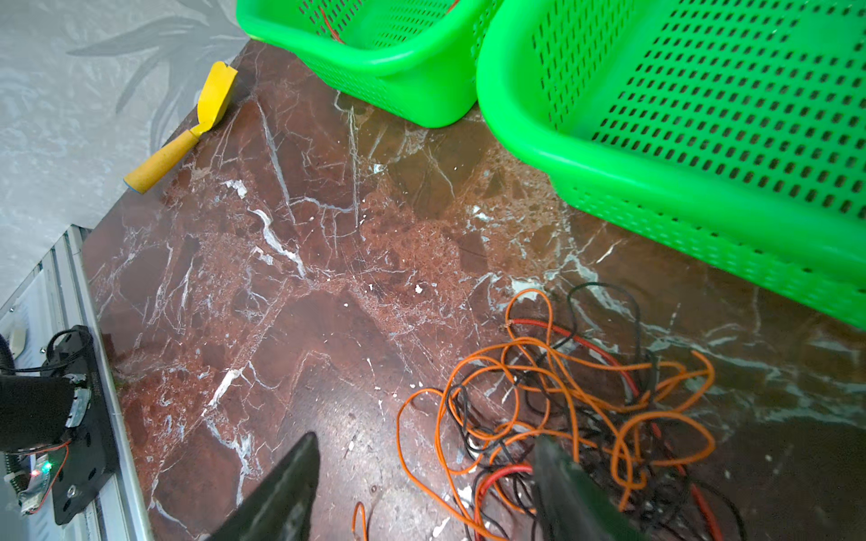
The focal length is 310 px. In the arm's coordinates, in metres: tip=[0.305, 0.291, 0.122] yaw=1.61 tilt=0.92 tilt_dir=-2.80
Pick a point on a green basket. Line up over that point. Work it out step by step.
Green basket: at (687, 111)
Where the gripper would land: (482, 427)
Gap right in the picture ≈ 0.149 m
Gap up in the picture ≈ 0.174 m
Picture right, in the arm's axes = (cos(yaw), sin(yaw)) = (cos(1.61), sin(1.61)) = (-0.039, 0.999)
Picture up, in the arm's axes = (-sin(yaw), cos(yaw)) = (-0.999, -0.039)
Move = gap right · picture right + gap up · picture up = 0.149 · (-0.039, 0.999) + 0.174 · (-0.999, -0.039) = (-0.180, 0.142) m
New position = tip + move = (0.305, 0.291) + (-0.180, 0.142) = (0.125, 0.433) m
Distance to move = √((-0.180)² + 0.142²) = 0.229 m
Already lined up (within 0.02 m)? 0.229 ≥ 0.02, so no
